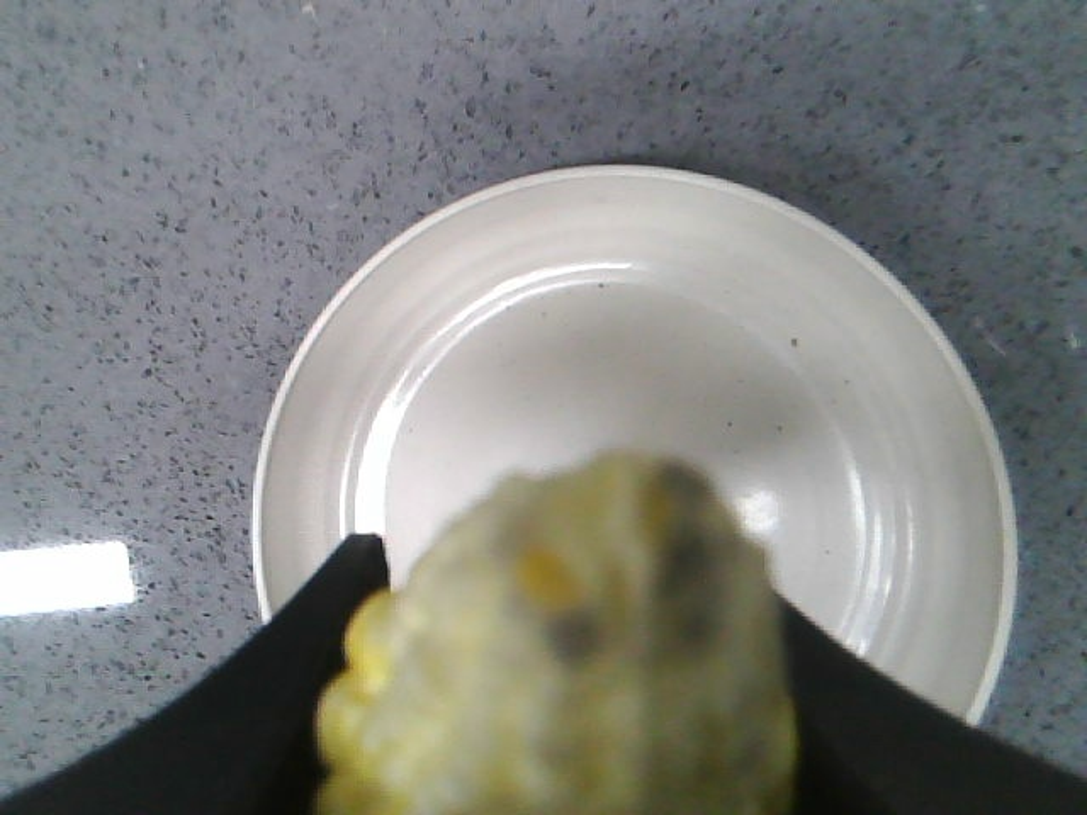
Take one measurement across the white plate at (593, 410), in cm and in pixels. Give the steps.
Real span ≈ 18.5 cm
Edge pixels: (291, 366), (1004, 471)
Span in pixels = √((1004 − 291)² + (471 − 366)²) = 721 px
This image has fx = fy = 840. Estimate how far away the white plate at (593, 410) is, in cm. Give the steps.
Distance = focal length × real span / span in pixels = 840 × 18.5 / 721 = 21.6 cm
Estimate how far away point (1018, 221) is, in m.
0.227
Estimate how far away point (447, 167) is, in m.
0.252
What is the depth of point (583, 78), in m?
0.245
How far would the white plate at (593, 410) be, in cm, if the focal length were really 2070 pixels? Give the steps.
Distance = focal length × real span / span in pixels = 2070 × 18.5 / 721 = 53.1 cm
